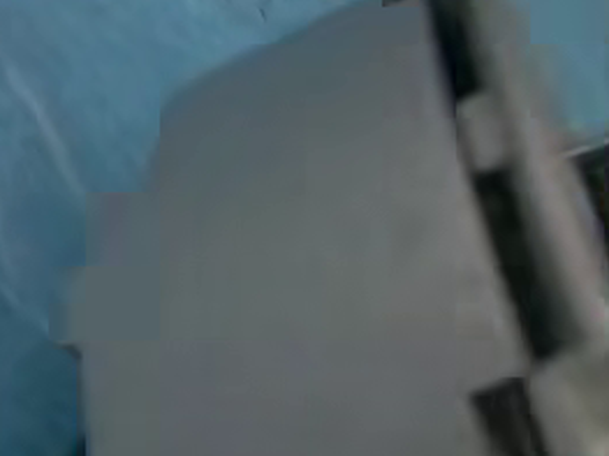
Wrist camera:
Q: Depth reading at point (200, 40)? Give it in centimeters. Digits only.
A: 15.5
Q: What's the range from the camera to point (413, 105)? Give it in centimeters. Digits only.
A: 6.8
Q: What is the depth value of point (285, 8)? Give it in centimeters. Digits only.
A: 17.4
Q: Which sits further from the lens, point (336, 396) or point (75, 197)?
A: point (75, 197)
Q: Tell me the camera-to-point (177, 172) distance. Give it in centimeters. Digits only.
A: 7.3
